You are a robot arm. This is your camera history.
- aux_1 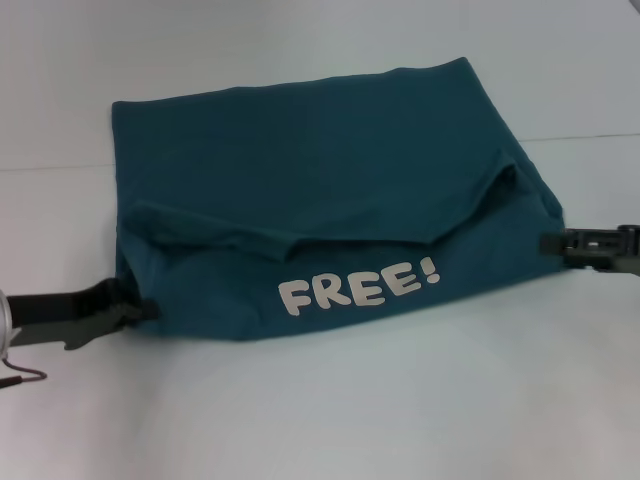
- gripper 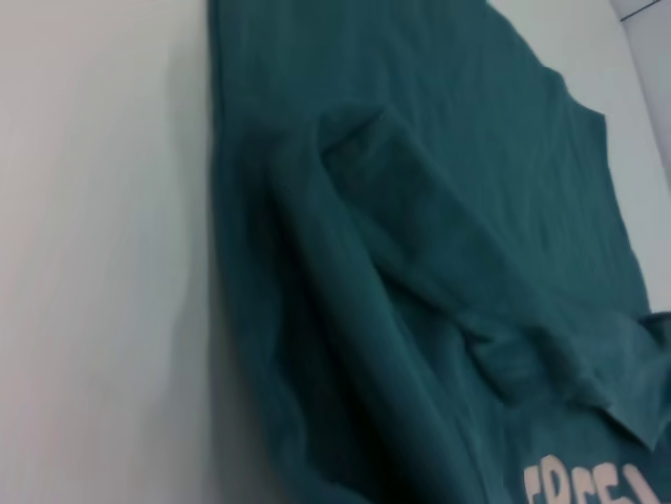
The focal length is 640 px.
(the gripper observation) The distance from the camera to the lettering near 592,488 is 37.7 cm.
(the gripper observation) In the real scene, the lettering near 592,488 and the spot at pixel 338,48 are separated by 28.8 cm, point to point.
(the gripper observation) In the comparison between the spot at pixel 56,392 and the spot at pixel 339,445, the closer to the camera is the spot at pixel 56,392.
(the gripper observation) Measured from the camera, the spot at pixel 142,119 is 21.1 cm away.
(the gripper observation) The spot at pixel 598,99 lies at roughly 75.4 cm from the camera.
